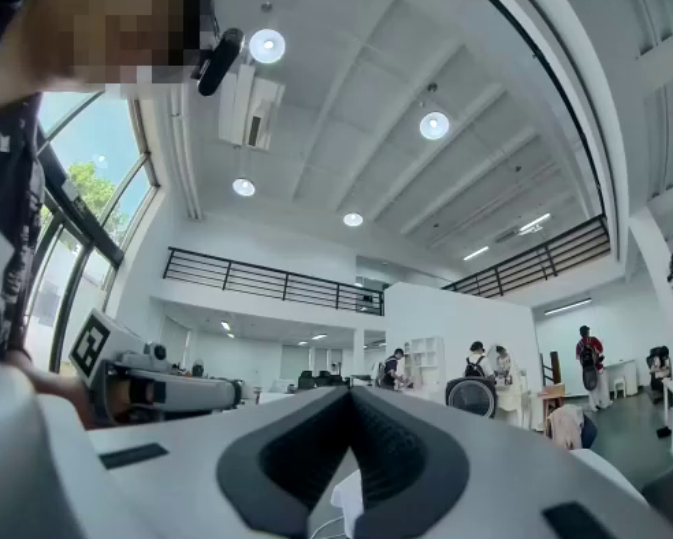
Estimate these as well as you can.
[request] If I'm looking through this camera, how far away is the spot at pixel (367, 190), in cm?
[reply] About 639.9 cm
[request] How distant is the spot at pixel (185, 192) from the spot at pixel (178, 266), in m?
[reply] About 1.832 m
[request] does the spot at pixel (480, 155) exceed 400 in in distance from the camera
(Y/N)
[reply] N
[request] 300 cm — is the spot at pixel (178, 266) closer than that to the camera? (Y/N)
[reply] N
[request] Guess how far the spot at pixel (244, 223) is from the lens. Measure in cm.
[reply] About 586.0 cm
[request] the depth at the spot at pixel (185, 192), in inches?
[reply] About 169.9 in
